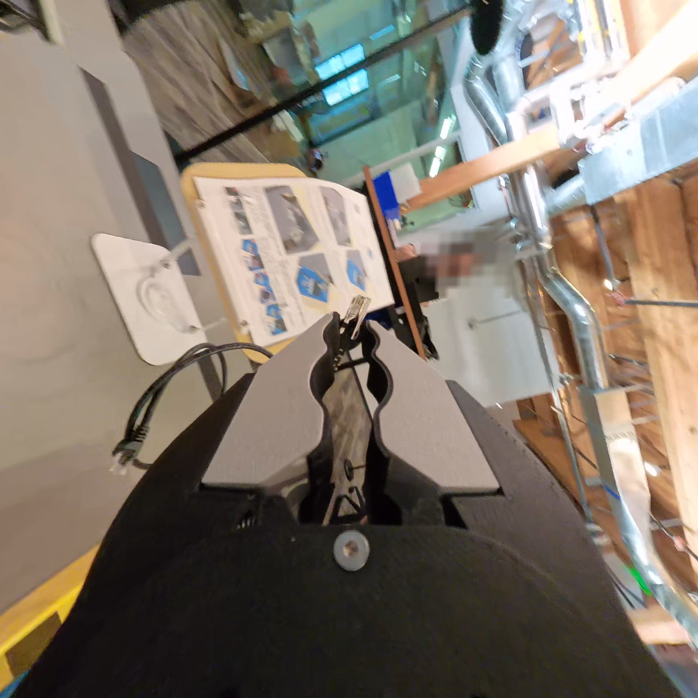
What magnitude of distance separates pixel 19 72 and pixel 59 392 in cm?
47.4

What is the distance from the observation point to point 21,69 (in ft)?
1.403

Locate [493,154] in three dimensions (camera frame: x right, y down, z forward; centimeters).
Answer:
(120.7, -162.7, 247.1)

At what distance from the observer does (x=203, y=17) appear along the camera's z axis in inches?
124.61

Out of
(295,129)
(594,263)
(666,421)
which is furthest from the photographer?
(295,129)

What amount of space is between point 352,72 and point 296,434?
82.44 inches

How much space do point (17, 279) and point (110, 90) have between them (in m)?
0.505

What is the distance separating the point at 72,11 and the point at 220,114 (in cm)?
290.8

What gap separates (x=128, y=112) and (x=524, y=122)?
3.135 m

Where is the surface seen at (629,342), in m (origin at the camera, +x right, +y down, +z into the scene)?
(3.228, -0.067, 3.411)

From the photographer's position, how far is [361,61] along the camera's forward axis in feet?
5.046

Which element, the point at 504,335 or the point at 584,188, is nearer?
the point at 584,188

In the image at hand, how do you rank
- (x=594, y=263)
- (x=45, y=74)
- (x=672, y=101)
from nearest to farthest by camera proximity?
(x=45, y=74) → (x=672, y=101) → (x=594, y=263)

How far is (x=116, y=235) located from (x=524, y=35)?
13.482 ft

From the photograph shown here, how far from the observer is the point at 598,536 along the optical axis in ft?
13.958

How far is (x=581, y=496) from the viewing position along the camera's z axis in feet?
14.883

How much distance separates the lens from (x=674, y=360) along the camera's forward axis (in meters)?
2.565

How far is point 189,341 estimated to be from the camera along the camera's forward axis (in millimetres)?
584

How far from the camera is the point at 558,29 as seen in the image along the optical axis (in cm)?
306.4

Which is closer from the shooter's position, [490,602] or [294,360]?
[490,602]

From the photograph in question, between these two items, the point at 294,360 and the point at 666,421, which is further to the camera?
the point at 666,421

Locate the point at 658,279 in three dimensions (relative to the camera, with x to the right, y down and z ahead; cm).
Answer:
(260.2, -58.2, 248.9)

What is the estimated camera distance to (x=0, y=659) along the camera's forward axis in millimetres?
253
